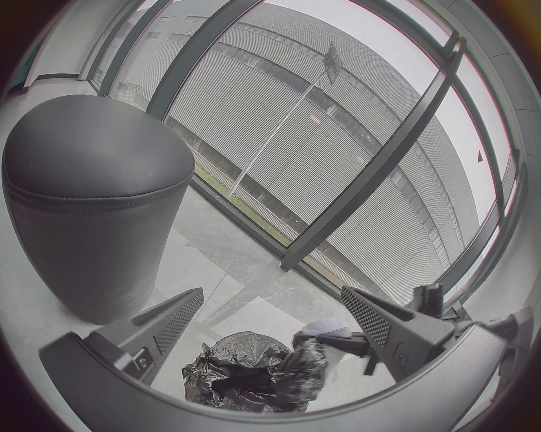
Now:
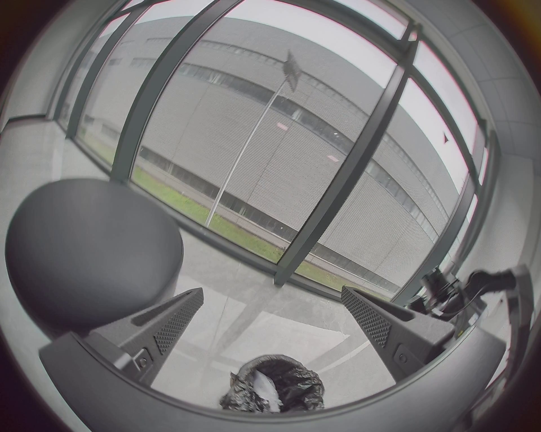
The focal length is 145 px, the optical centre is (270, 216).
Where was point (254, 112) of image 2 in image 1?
[288, 100]
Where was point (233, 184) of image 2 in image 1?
[255, 169]
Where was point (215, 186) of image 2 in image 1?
[238, 168]
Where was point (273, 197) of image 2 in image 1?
[293, 188]
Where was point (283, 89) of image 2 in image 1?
[321, 82]
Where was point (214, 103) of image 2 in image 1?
[250, 86]
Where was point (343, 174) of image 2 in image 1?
[368, 176]
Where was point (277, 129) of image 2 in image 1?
[309, 121]
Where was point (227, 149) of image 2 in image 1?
[255, 132]
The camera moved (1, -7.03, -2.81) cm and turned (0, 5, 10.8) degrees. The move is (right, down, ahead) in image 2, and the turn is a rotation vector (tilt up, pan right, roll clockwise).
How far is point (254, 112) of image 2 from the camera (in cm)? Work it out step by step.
Same point in image 1: (288, 100)
Lens distortion: too large to triangulate
Depth by eye ≈ 75.3 cm
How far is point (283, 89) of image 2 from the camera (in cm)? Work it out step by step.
Same point in image 1: (321, 82)
Lens distortion: too large to triangulate
Depth by eye ≈ 69.4 cm
